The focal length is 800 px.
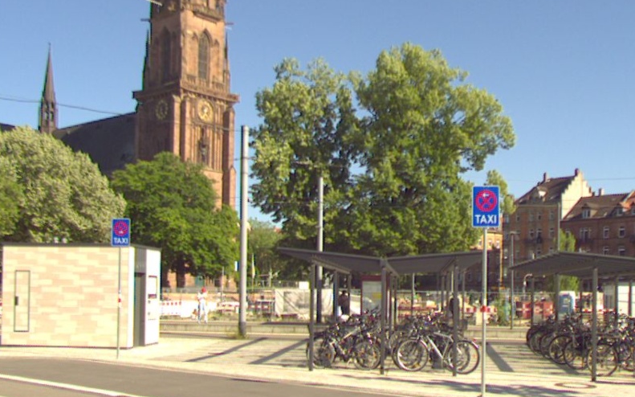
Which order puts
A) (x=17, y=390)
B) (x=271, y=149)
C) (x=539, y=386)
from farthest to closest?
(x=271, y=149)
(x=539, y=386)
(x=17, y=390)

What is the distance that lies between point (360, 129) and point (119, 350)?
46593mm

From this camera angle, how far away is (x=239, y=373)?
15.9 meters

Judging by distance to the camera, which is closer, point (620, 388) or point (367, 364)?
point (620, 388)

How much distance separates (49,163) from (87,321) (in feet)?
181

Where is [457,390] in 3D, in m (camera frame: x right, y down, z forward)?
(2.46, 3.24, 13.73)

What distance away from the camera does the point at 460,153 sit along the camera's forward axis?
6718 centimetres

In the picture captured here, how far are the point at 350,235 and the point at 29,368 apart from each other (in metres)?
43.1

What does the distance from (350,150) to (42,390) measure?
56619mm

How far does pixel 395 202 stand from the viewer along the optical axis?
64.3 metres

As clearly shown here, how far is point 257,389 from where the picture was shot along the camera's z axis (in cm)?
1321

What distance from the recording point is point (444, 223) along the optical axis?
57490 mm

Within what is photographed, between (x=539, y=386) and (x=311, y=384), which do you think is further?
(x=539, y=386)

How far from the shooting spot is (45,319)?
2221 cm

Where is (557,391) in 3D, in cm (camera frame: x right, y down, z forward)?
(432, 338, 1412)

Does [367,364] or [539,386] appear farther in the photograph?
[367,364]

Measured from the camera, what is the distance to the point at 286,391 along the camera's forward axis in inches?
516

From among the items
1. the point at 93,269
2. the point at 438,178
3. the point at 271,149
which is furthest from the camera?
the point at 271,149

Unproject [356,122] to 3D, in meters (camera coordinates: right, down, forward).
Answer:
(3.18, -6.01, 66.70)

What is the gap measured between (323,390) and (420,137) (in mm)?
51332

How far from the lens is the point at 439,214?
191 feet

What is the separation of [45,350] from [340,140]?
154 feet

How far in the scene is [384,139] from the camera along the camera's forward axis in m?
59.8
